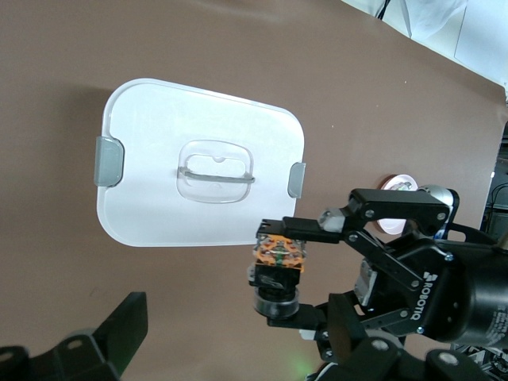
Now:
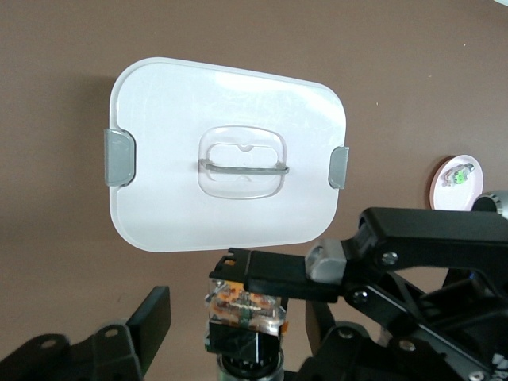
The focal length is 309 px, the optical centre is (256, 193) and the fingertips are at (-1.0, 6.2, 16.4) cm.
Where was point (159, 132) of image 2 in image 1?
[145, 141]
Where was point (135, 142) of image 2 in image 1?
[124, 149]
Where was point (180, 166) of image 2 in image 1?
[162, 172]
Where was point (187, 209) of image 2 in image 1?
[166, 210]
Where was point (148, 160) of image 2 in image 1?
[134, 165]
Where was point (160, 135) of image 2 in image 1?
[146, 144]
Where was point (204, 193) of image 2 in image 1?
[181, 196]
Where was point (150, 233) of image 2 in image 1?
[133, 230]
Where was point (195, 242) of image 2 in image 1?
[173, 239]
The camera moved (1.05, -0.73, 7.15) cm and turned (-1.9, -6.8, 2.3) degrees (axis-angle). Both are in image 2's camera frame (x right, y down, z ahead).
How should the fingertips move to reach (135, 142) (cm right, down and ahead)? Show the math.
In image 1: (124, 149)
Lens distortion: small
Without the rotation = (124, 149) rotated by (1.9, 6.8, -2.3) degrees = (163, 145)
Disparity in x = 163 - 135 = 28 px
Pixels from centre = 163 - 256 = -93 px
Depth = (focal length × move right - pixels from centre × move ahead) / disparity = (309 × 1.05 - (-93) × 7.15) / 28 = (324.45 - (-664.95)) / 28 = 989.4 / 28 = 35.3 cm
Right of the camera = (x - centre x) × depth / focal length = (135 - 256) × 35.3 / 309 = -13.8 cm
Down from the camera = (y - centre y) × depth / focal length = (142 - 193) × 35.3 / 309 = -5.8 cm
From the fingertips = (right, down, depth) - fingertips = (-13.8, -5.8, 35.3) - (-1.0, 6.2, 16.4) = (-12.8, -12.0, 18.9) cm
Is that point where the fingertips would close? no
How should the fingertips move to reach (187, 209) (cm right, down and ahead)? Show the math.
In image 1: (166, 210)
Lens distortion: small
Without the rotation = (166, 210) rotated by (1.9, 6.8, -2.3) degrees = (205, 202)
Disparity in x = 205 - 187 = 18 px
Pixels from centre = 205 - 256 = -51 px
Depth = (focal length × move right - pixels from centre × move ahead) / disparity = (309 × 1.05 - (-51) × 7.15) / 18 = (324.45 - (-364.65)) / 18 = 689.1 / 18 = 38.3 cm
Right of the camera = (x - centre x) × depth / focal length = (187 - 256) × 38.3 / 309 = -8.6 cm
Down from the camera = (y - centre y) × depth / focal length = (209 - 193) × 38.3 / 309 = 2.0 cm
From the fingertips = (right, down, depth) - fingertips = (-8.6, 2.0, 38.3) - (-1.0, 6.2, 16.4) = (-7.6, -4.2, 21.9) cm
Is that point where the fingertips would close? no
